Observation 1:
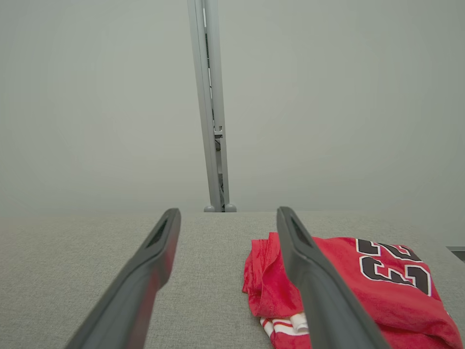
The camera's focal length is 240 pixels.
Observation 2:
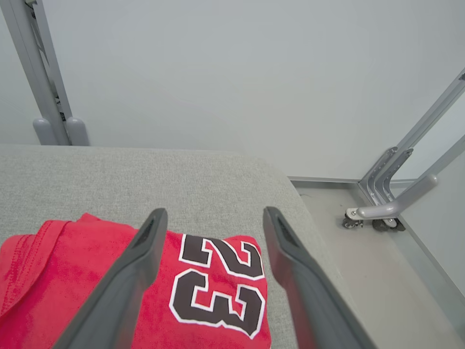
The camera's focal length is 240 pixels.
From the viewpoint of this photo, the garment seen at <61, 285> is 15.0 centimetres away.
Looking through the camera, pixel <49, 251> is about 16.5 centimetres away.
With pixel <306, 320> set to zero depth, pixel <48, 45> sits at 38.1 centimetres.
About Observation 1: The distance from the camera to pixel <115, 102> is 70.5 centimetres.
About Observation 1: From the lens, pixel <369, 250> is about 30.7 centimetres away.
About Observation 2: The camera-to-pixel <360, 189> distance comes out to 92.6 centimetres.
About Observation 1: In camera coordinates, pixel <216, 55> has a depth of 66.2 centimetres.
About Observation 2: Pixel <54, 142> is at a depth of 56.2 centimetres.
